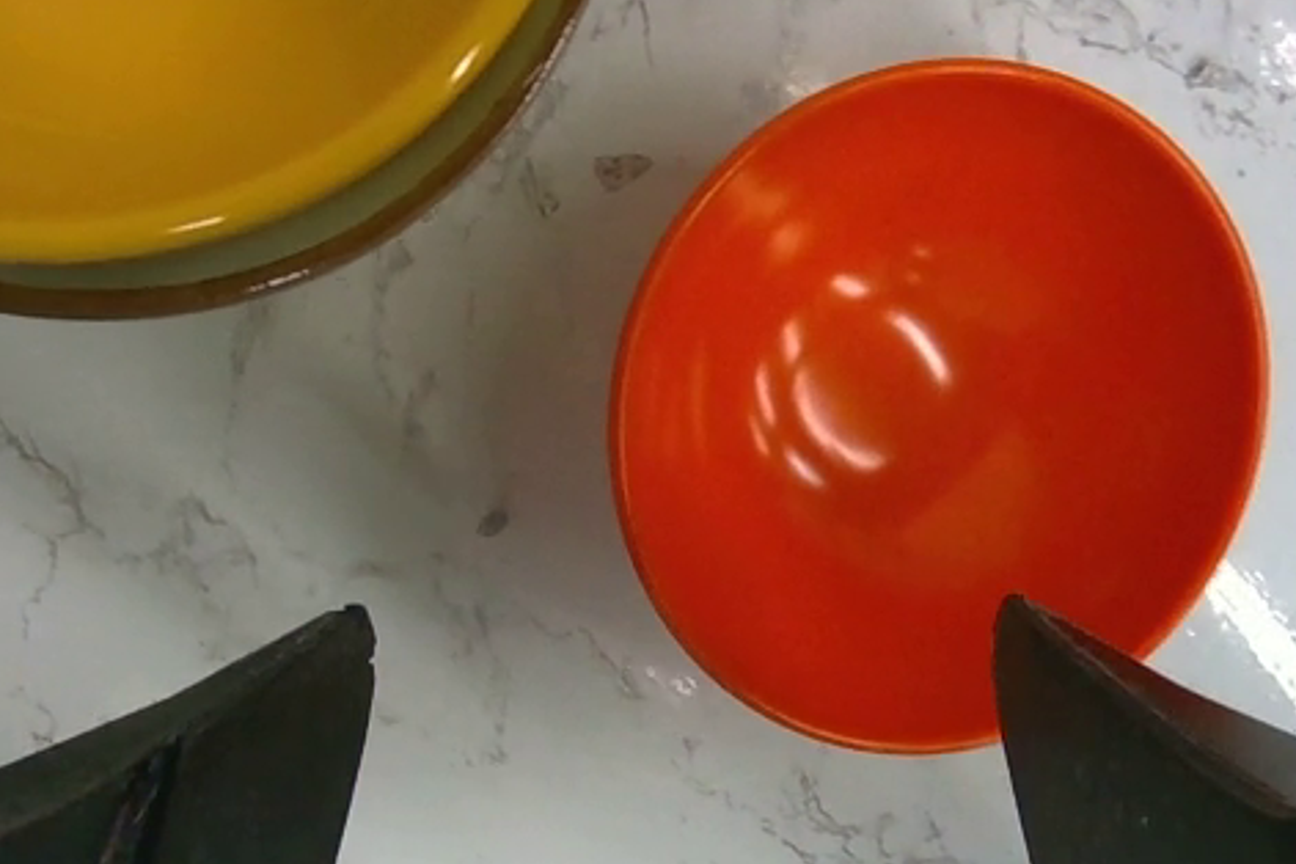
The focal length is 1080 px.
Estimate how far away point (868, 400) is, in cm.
20.4
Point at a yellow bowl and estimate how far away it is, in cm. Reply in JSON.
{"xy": [86, 42], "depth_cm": 12.4}
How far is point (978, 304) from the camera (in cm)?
19.7
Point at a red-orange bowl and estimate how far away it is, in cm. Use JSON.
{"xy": [942, 364], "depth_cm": 20.4}
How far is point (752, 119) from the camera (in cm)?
21.1
